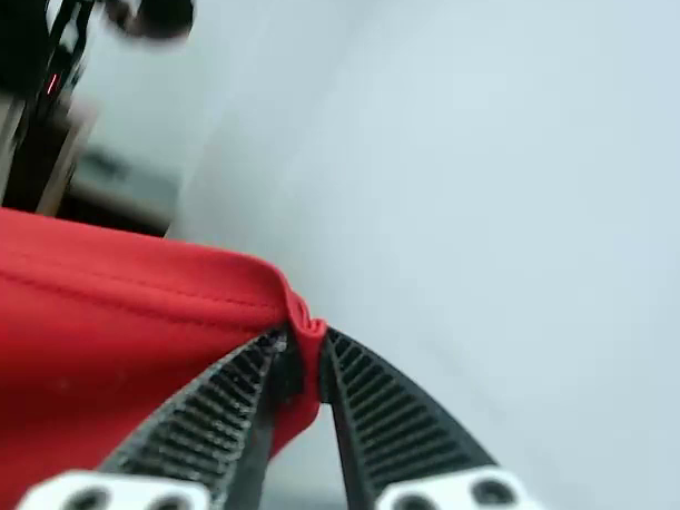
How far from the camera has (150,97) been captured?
4.585 feet

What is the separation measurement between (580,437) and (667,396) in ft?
0.330

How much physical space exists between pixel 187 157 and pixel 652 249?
1237mm

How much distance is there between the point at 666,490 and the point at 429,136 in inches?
23.68

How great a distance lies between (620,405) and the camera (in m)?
0.557

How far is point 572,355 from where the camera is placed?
0.605 meters

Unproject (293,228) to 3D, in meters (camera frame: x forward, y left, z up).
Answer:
(1.072, 0.099, 0.056)

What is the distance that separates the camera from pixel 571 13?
75.8 cm

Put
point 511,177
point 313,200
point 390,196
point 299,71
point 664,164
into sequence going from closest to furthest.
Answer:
point 664,164
point 511,177
point 390,196
point 313,200
point 299,71

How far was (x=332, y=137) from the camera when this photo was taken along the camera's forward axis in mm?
1082

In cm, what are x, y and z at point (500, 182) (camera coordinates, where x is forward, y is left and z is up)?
(74.7, -23.7, 10.8)

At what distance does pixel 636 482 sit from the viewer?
525 millimetres

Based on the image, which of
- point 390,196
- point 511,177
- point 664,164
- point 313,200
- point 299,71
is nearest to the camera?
point 664,164

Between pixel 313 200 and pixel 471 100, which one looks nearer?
pixel 471 100

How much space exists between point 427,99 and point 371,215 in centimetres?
23.2

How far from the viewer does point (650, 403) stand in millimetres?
540

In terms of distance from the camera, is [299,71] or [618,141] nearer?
[618,141]

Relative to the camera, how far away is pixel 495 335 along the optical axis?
26.62 inches

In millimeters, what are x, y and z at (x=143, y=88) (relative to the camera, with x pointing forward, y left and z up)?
(1386, 541, 457)

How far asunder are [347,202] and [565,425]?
545mm

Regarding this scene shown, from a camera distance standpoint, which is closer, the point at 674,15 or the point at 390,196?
the point at 674,15

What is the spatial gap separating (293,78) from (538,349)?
0.929 m

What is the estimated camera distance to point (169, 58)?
139.6cm
